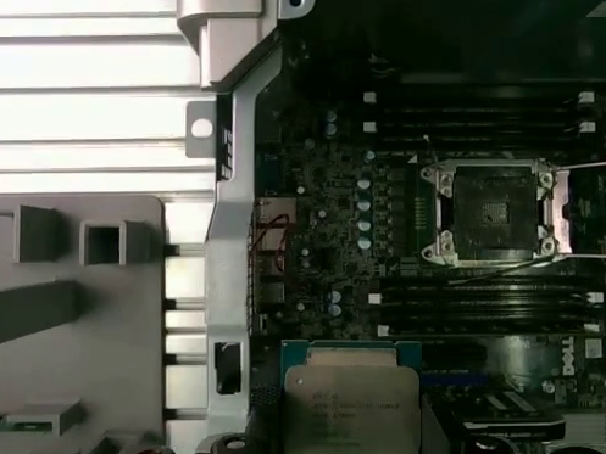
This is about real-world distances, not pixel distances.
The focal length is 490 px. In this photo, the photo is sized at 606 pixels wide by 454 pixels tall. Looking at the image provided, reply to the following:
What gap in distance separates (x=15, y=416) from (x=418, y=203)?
30.8 centimetres

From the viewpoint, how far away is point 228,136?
0.672ft

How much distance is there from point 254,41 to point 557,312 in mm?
270

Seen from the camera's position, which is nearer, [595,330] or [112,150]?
[595,330]

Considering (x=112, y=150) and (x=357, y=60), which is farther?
(x=112, y=150)

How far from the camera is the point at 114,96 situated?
1.198 feet

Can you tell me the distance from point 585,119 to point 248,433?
0.310 m

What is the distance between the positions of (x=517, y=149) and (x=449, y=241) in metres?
0.081

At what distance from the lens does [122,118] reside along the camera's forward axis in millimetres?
364

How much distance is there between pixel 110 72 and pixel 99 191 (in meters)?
0.090

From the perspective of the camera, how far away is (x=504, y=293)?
1.079 feet

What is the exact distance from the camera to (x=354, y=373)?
0.152 meters

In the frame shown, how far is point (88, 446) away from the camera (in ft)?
1.152

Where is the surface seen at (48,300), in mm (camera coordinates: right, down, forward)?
(-167, 48, 323)

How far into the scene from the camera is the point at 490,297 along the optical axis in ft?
1.080

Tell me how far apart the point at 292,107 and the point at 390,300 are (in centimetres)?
15.0

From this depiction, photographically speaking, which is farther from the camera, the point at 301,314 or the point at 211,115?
the point at 301,314

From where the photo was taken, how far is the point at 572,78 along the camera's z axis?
1.063ft

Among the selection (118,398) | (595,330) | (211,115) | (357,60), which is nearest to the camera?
(211,115)

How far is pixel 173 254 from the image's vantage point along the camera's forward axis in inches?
14.18

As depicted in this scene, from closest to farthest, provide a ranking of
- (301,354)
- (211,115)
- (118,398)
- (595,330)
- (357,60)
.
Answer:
1. (301,354)
2. (211,115)
3. (357,60)
4. (595,330)
5. (118,398)

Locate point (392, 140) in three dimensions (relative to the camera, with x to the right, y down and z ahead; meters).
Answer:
(0.062, -0.060, 0.334)

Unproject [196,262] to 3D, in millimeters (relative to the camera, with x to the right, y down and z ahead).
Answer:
(-77, 26, 359)
